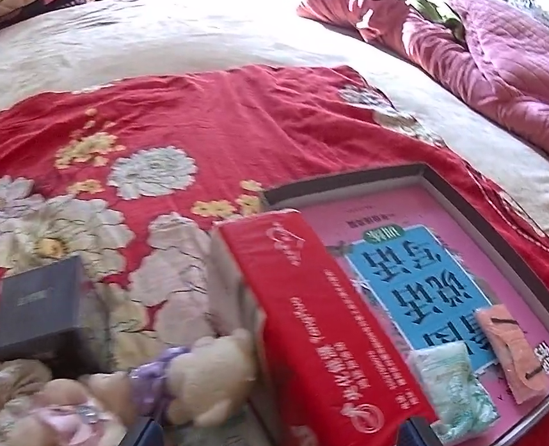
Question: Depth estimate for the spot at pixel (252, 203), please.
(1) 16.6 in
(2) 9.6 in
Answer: 1

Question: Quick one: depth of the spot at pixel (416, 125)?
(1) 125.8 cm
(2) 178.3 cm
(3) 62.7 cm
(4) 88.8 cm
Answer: 3

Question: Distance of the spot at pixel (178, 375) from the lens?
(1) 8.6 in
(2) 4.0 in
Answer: 1

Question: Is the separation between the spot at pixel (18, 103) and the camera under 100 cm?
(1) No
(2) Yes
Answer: 2

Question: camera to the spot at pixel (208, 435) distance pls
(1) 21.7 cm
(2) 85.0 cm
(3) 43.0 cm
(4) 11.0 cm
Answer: 1

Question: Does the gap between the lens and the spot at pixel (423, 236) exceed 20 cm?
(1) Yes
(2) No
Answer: 1

